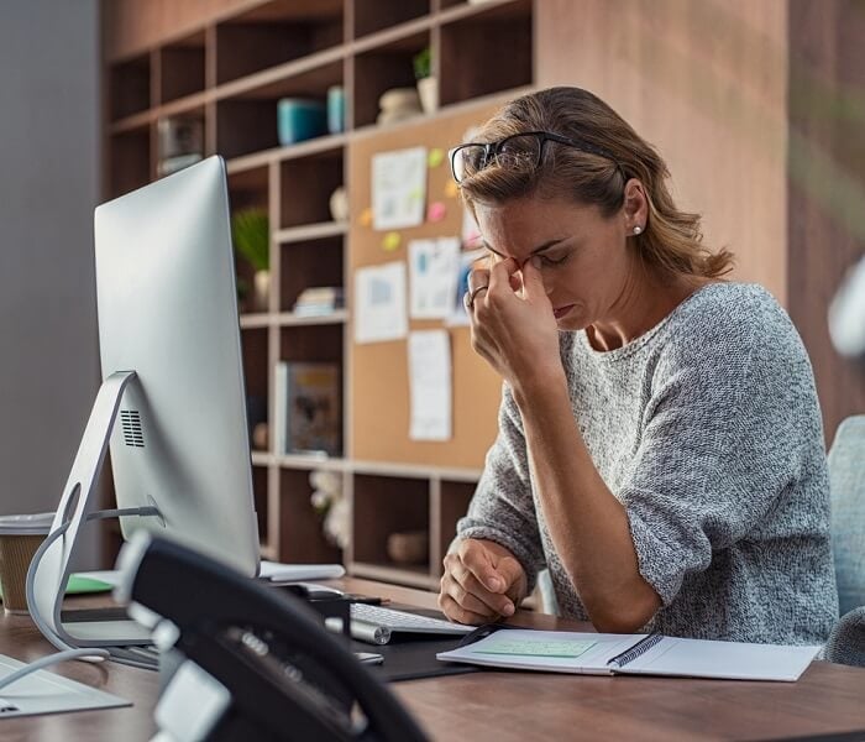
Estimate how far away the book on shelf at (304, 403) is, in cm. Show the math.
Opposite edges: (307, 363), (307, 455)
Actual size ≈ 29.0 cm
Size in pixels = 455 - 363 = 92 px
Focal length ≈ 1370 px
Distance = focal length × actual size / size in pixels = 1370 × 29.0 / 92 = 431.8 cm
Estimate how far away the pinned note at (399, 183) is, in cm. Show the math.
Opposite edges: (399, 149), (399, 229)
Actual size ≈ 21.8 cm
Size in pixels = 229 - 149 = 80 px
Distance = focal length × actual size / size in pixels = 1370 × 21.8 / 80 = 373.3 cm
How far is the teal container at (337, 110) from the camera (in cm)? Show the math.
Opposite edges: (335, 85), (337, 134)
Actual size ≈ 14.9 cm
Size in pixels = √((337 - 335)² + (134 - 85)²) = 49 px
Distance = focal length × actual size / size in pixels = 1370 × 14.9 / 49 = 416.6 cm
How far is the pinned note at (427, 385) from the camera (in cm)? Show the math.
Opposite edges: (430, 330), (430, 442)
Actual size ≈ 29.4 cm
Size in pixels = 442 - 330 = 112 px
Distance = focal length × actual size / size in pixels = 1370 × 29.4 / 112 = 359.6 cm
